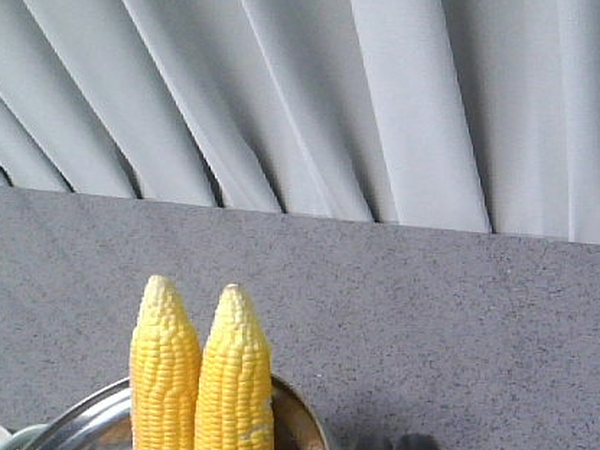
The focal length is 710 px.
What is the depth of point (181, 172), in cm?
82.5
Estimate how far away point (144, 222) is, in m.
0.866
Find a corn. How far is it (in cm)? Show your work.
Pixel: (166, 343)
Edges: (131, 410), (193, 410)
Size in the image = 193 - 131 = 62 px
True size: about 3.9 cm
Distance = focal length * true size / size in the image = 710 * 3.9 / 62 = 44.7 cm
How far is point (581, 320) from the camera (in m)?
0.605
